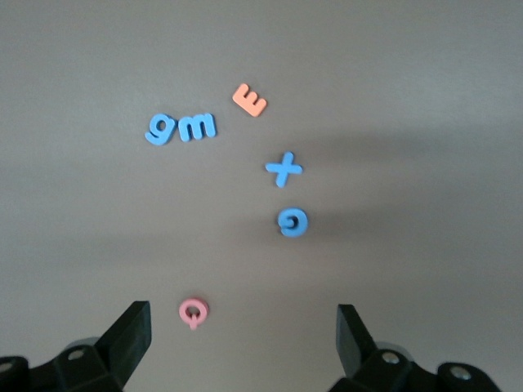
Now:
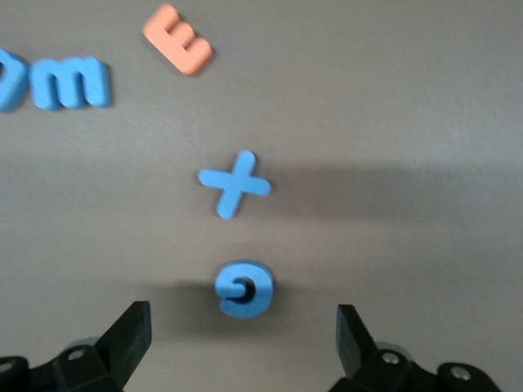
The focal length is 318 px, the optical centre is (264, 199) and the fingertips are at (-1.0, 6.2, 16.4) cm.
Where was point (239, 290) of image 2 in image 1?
[290, 223]
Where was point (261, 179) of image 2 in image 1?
[297, 165]
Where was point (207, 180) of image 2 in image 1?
[269, 168]
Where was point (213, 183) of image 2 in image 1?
[273, 170]
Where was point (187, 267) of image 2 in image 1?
[262, 214]
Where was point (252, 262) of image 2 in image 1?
[296, 207]
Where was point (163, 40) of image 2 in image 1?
[243, 101]
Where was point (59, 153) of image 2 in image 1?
[192, 162]
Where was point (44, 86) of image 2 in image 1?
[186, 130]
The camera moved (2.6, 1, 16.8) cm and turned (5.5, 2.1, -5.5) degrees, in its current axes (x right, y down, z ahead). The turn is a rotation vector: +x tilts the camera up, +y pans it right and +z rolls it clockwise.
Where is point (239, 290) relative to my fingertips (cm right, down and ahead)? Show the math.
Match in image 1: (290, 223)
Lens distortion: small
Corrected for the turn = (290, 223) rotated by (-5.5, -2.1, 5.5) degrees = (275, 256)
Disparity in x = 275 − 239 = 36 px
Pixels from centre = 275 − 264 = 11 px
Depth = (focal length × move right − pixels from centre × move ahead) / disparity = (318 × 2.6 − 11 × 16.8) / 36 = (826.8 − 184.8) / 36 = 642 / 36 = 17.8 cm
Right of the camera = (x − centre x) × depth / focal length = (239 − 264) × 17.8 / 318 = -1.4 cm
Down from the camera = (y − centre y) × depth / focal length = (290 − 199) × 17.8 / 318 = 5.1 cm
From the fingertips = (right, down, depth) − fingertips = (-1.4, 5.1, 17.8) − (-1.0, 6.2, 16.4) = (-0.4, -1.1, 1.4) cm
Between the fingers? maybe
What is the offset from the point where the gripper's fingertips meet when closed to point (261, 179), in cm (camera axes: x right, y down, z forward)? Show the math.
Match in image 1: (297, 165)
Lens distortion: small
Corrected for the turn = (297, 165) rotated by (-5.5, -2.1, 5.5) degrees = (287, 198)
Disparity in x = 287 − 261 = 26 px
Pixels from centre = 287 − 264 = 23 px
Depth = (focal length × move right − pixels from centre × move ahead) / disparity = (318 × 2.6 − 23 × 16.8) / 26 = (826.8 − 386.4) / 26 = 440.4 / 26 = 16.9 cm
Right of the camera = (x − centre x) × depth / focal length = (261 − 264) × 16.9 / 318 = -0.2 cm
Down from the camera = (y − centre y) × depth / focal length = (179 − 199) × 16.9 / 318 = -1.1 cm
From the fingertips = (right, down, depth) − fingertips = (-0.2, -1.1, 16.9) − (-1.0, 6.2, 16.4) = (0.8, -7.3, 0.5) cm
Between the fingers? no
